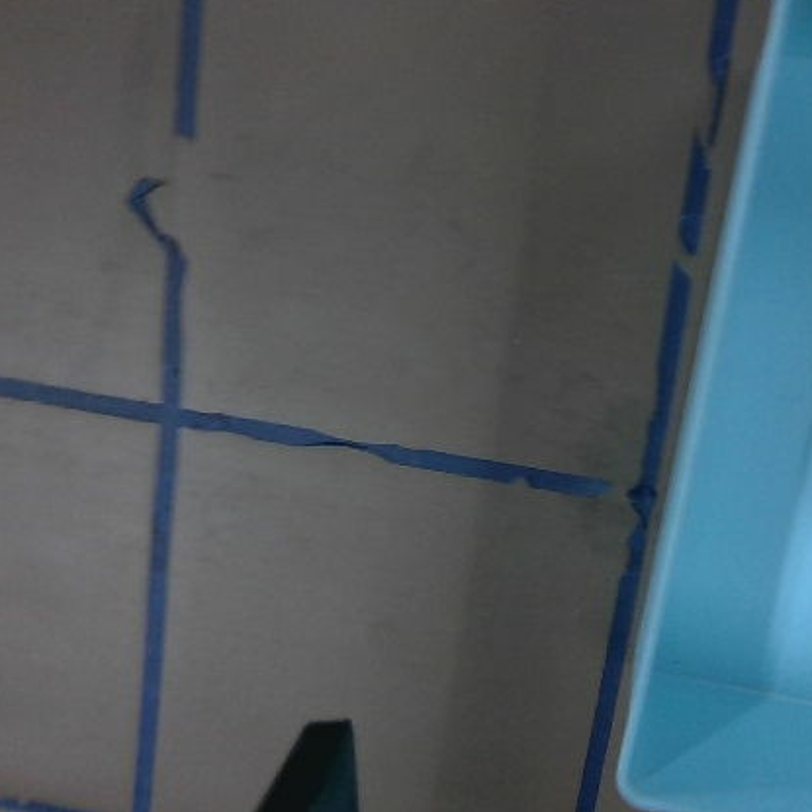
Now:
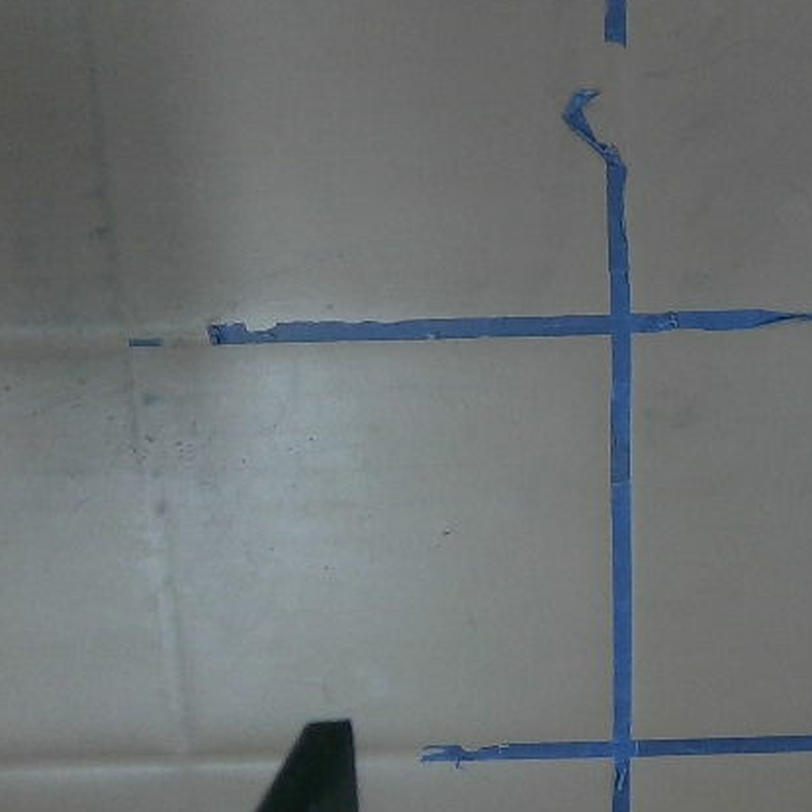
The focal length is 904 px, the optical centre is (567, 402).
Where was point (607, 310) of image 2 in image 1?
[157, 399]
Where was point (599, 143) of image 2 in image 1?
[161, 233]
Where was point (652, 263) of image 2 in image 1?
[206, 362]
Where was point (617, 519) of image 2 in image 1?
[151, 607]
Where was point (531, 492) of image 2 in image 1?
[69, 562]
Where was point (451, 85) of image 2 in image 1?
[21, 148]
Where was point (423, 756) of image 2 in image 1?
out of view
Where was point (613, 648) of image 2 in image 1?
[138, 732]
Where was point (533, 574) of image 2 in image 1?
[65, 643]
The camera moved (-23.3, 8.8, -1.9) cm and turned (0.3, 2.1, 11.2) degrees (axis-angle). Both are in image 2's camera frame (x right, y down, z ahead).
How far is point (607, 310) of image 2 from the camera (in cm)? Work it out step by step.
Same point in image 1: (157, 399)
Lens distortion: small
With the camera's turn undone = (157, 399) rotated by (-0.3, -2.1, -11.2) degrees = (124, 488)
Parallax in x = 124 - 607 = -483 px
Pixels from centre = 124 - 567 = -443 px
Depth = (focal length × move right - pixels from centre × move ahead) / parallax = (904 × (-23.3) - (-443) × (-1.9)) / (-483) = (-21063.2 - 841.7) / (-483) = -21904.9 / (-483) = 45.4 cm
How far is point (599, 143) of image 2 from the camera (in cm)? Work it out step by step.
Same point in image 1: (161, 233)
Lens distortion: small
With the camera's turn undone = (161, 233) rotated by (-0.3, -2.1, -11.2) degrees = (96, 322)
Parallax in x = 96 - 599 = -503 px
Pixels from centre = 96 - 567 = -471 px
Depth = (focal length × move right - pixels from centre × move ahead) / parallax = (904 × (-23.3) - (-471) × (-1.9)) / (-503) = (-21063.2 - 894.9) / (-503) = -21958.1 / (-503) = 43.7 cm
